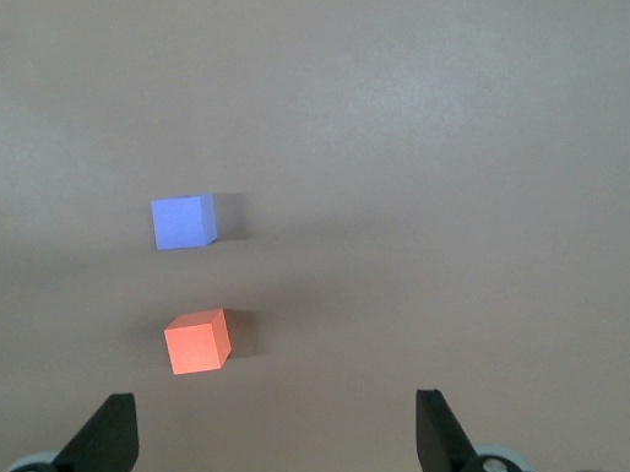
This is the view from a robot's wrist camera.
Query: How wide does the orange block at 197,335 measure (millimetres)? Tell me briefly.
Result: roughly 78 millimetres
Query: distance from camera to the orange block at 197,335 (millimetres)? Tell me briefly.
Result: Close to 586 millimetres.
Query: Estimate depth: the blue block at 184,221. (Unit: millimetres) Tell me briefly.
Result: About 565 millimetres from the camera.
